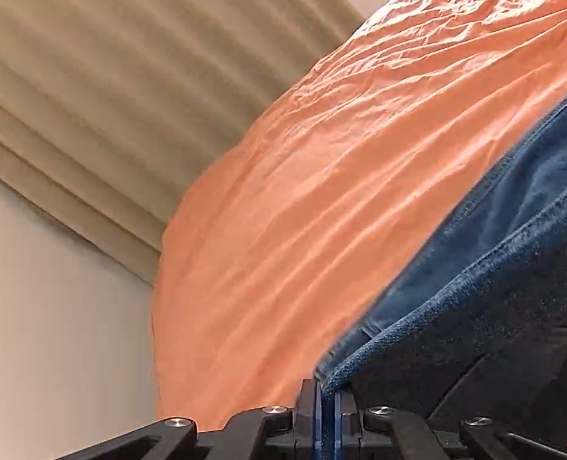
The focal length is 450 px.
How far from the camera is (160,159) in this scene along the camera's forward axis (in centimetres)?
178.7

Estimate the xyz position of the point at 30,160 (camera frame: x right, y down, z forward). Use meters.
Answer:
(-1.040, -0.309, 1.618)

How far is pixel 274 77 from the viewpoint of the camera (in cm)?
174.7

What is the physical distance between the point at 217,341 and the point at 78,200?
4.593 feet

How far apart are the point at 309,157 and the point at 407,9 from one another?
49.8 centimetres

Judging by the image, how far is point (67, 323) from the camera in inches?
58.22

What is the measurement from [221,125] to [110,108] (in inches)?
18.15

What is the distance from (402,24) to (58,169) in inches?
56.28

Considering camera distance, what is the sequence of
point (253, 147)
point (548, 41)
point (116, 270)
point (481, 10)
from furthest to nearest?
1. point (116, 270)
2. point (253, 147)
3. point (481, 10)
4. point (548, 41)

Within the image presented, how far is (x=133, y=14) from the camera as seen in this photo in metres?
1.524

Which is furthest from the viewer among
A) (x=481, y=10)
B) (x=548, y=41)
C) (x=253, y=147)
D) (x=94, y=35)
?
(x=94, y=35)

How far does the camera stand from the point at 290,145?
888 millimetres

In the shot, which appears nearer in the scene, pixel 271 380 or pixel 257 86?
pixel 271 380

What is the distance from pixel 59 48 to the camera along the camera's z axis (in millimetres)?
1500

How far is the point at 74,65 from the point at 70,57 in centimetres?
4.0

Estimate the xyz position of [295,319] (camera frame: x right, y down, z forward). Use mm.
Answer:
(14, 108, 538)

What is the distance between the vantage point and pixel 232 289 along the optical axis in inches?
27.58

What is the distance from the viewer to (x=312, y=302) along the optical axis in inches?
21.15

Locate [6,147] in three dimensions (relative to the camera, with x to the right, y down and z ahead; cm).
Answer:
(-115.2, -36.9, 158.3)

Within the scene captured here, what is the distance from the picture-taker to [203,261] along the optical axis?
0.855m

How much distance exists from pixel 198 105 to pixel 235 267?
1169 mm

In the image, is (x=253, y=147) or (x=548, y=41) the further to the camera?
(x=253, y=147)
